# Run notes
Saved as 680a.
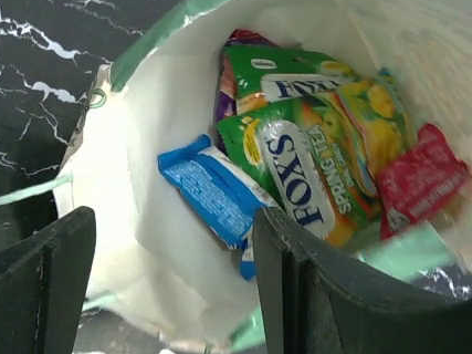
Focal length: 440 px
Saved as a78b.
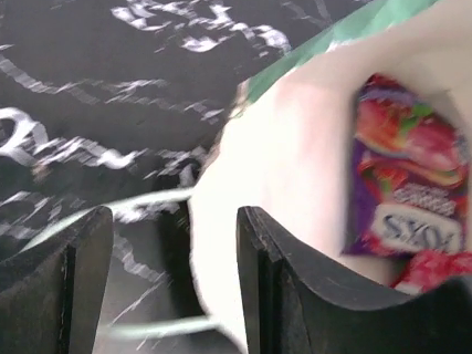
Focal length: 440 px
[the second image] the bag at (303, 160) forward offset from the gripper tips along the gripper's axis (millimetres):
124
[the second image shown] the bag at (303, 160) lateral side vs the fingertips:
right
